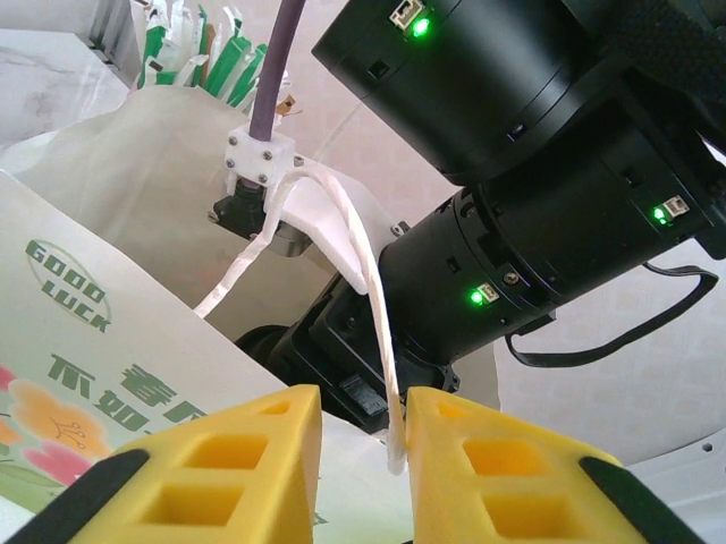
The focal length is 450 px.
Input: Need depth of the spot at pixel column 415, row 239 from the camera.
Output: About 17.0 centimeters.
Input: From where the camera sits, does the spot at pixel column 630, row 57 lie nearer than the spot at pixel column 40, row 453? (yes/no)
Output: Yes.
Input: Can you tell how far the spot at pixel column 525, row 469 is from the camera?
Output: About 6.7 centimeters.
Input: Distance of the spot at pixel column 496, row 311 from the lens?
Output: About 15.5 centimeters.
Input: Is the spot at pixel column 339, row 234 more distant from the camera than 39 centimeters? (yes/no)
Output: No.
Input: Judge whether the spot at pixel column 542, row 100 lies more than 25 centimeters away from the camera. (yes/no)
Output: No.
